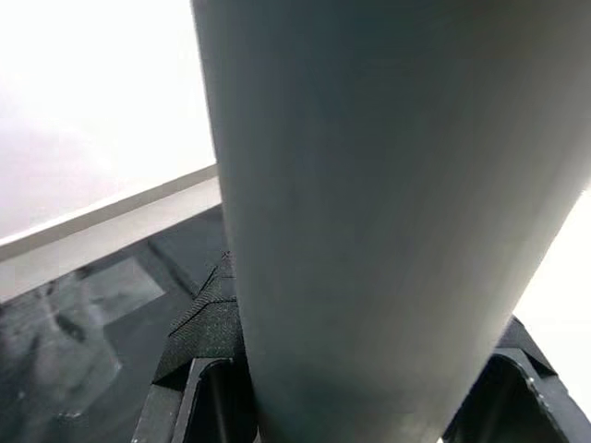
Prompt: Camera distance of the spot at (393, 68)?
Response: Approximately 33 mm.

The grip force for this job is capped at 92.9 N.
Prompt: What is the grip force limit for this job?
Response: The grip force limit is 92.9 N.

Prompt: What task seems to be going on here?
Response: Gripping or handling a smooth grey object

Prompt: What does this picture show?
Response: A close-up of a large, smooth grey tapered object between two black gripper fingers, with a dark surface and a bright white area behind.

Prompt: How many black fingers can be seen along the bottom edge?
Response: Two

